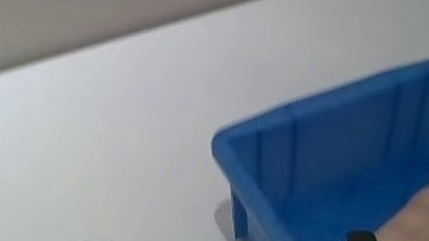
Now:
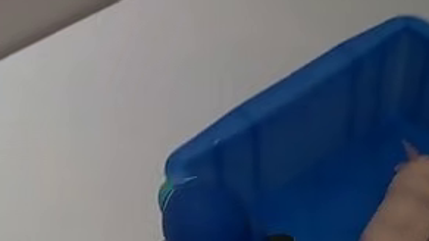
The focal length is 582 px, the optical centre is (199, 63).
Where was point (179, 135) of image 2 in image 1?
hidden
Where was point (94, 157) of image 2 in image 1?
[161, 134]
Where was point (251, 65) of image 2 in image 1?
[314, 84]
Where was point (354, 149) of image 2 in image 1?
[389, 168]
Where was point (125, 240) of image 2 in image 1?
[173, 202]
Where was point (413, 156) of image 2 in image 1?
out of view
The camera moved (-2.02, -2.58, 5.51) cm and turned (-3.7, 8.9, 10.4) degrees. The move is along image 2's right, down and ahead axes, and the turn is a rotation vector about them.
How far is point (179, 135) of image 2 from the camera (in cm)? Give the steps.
Match in image 1: hidden, so can't triangulate
Estimated depth ≈ 38.2 cm
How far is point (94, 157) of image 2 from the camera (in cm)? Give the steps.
Match in image 1: (161, 134)
Lens distortion: small
Corrected for the turn = (161, 134) rotated by (3.7, -8.9, -10.4) degrees = (80, 111)
Parallax in y = 111 - 157 = -46 px
Pixels from centre = 111 - 63 = 48 px
Depth = (focal length · move down - pixels from centre · move ahead) / parallax = (582 · (-2.58) - 48 · 5.51) / (-46) = (-1501.56 - 264.48) / (-46) = -1766.04 / (-46) = 38.4 cm
